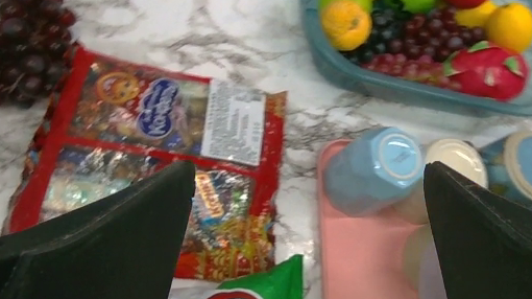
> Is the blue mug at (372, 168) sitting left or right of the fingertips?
right
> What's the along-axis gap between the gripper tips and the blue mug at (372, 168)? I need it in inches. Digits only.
5.2
